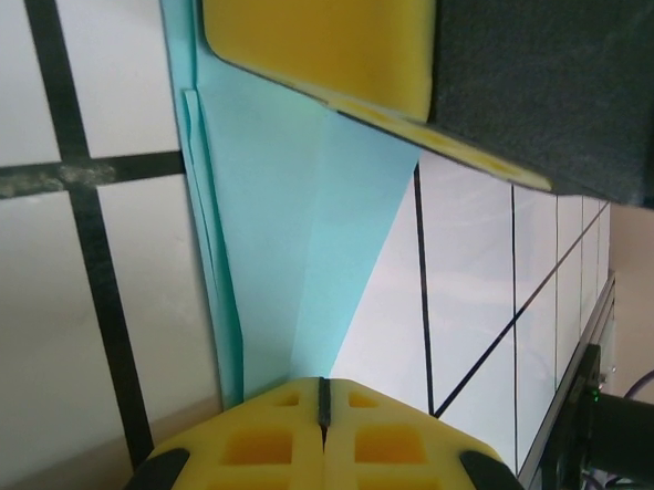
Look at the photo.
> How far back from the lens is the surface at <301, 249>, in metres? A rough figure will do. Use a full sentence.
From the viewpoint of this photo, the surface at <301, 249> is 0.10 metres away.
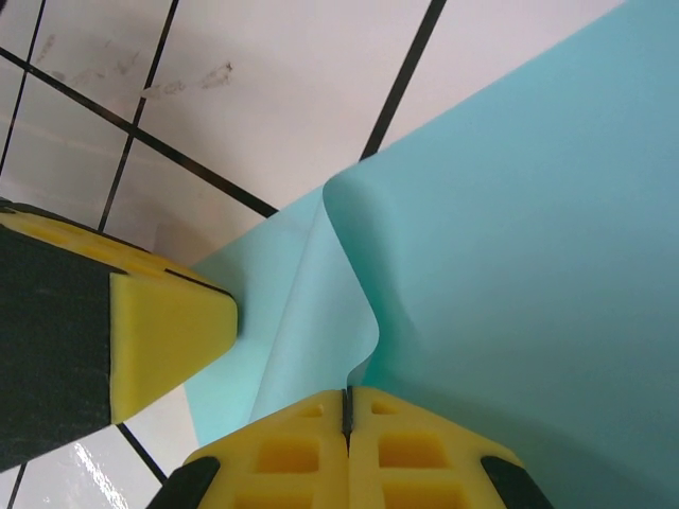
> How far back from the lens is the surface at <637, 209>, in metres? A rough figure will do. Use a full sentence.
From the viewpoint of this photo, the surface at <637, 209> is 0.08 metres away.
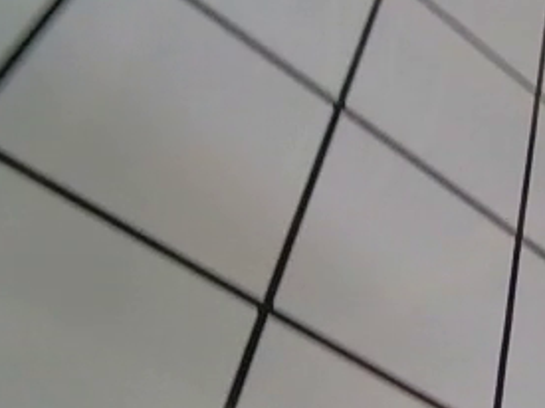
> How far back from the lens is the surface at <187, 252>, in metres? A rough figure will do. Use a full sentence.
From the viewpoint of this photo, the surface at <187, 252> is 0.25 metres away.
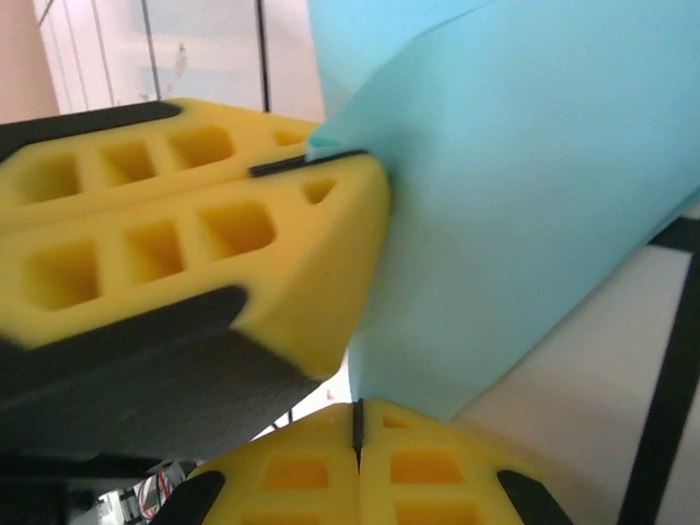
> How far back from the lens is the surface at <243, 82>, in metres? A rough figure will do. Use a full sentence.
From the viewpoint of this photo, the surface at <243, 82> is 0.12 metres away.
